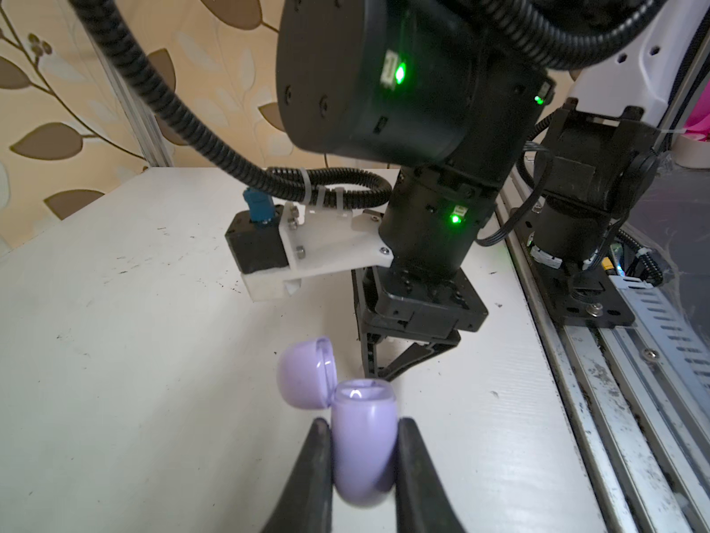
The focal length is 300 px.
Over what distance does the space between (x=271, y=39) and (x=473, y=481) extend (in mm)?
676

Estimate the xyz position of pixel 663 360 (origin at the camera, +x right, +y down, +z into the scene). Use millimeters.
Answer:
(257, 73, 239)

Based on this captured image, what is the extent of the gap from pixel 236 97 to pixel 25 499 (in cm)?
63.2

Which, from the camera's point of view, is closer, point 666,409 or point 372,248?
point 372,248

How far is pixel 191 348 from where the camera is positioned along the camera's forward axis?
29.5 centimetres

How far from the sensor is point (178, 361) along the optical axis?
0.28 metres

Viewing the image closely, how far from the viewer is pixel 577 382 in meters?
0.24

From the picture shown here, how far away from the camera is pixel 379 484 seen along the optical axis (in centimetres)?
8.0

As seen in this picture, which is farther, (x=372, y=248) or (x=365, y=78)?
(x=372, y=248)

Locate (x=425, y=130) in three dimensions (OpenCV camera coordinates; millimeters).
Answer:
(25, -45, 104)

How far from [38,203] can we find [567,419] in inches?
30.42

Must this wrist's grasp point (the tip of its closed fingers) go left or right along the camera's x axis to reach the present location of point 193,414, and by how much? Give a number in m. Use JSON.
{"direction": "left", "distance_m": 0.132}

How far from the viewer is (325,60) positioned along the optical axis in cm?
9.1

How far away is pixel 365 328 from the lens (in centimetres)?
17.7

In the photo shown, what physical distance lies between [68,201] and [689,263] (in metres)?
0.92

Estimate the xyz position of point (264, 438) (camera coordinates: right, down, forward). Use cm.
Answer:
(-6.7, 12.0, 22.5)

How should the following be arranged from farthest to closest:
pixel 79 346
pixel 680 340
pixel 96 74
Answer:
pixel 96 74 → pixel 79 346 → pixel 680 340

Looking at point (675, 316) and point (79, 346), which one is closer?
point (675, 316)

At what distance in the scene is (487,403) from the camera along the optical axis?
0.23 meters

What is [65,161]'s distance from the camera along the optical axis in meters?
0.55

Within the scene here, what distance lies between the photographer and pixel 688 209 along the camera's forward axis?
392mm

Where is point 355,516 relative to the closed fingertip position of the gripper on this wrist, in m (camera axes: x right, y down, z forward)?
(-0.002, 0.095, 0.092)

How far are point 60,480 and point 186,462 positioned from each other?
0.287ft

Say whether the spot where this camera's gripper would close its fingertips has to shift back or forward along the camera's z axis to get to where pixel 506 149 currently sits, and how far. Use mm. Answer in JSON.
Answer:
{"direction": "forward", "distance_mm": 41}

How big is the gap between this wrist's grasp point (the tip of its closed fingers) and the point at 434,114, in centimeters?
10.2

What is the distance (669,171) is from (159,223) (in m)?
0.84

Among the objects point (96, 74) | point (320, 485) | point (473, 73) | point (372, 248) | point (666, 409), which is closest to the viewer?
point (320, 485)
